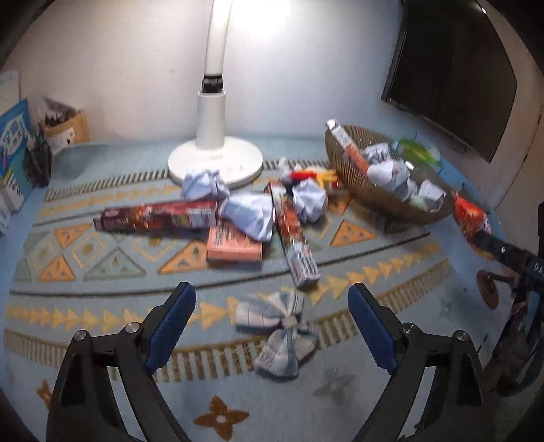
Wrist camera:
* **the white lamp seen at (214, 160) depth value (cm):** 31.3
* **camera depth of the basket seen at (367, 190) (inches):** 9.7
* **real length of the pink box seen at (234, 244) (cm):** 5.6
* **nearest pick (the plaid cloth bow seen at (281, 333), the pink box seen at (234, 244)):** plaid cloth bow
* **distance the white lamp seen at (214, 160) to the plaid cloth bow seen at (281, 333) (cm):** 26.7
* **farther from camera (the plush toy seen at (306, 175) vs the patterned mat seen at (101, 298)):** plush toy
